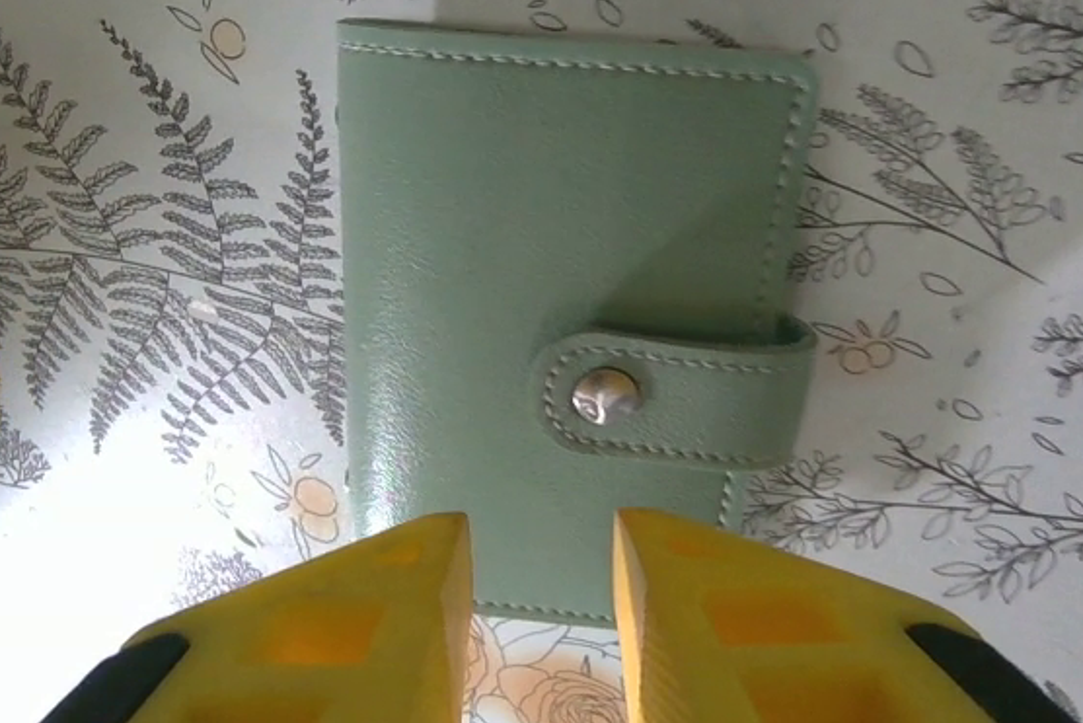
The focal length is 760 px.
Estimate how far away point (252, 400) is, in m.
0.17
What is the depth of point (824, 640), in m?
0.06
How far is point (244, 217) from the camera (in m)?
0.15
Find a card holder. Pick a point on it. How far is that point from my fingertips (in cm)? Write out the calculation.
Where the fingertips would meet: pixel (543, 546), depth ~ 9.3 cm
Card holder: pixel (577, 345), depth ~ 11.6 cm
Ahead = object depth - fingertip depth = 11.6 - 9.3 = 2.3 cm
Right of the fingertips ~ 0.5 cm
Down from the fingertips ~ -2.2 cm
Straight-line distance = sqrt(ahead**2 + right**2 + down**2) = sqrt(2.3**2 + 0.5**2 + (-2.2)**2) = 3.2 cm
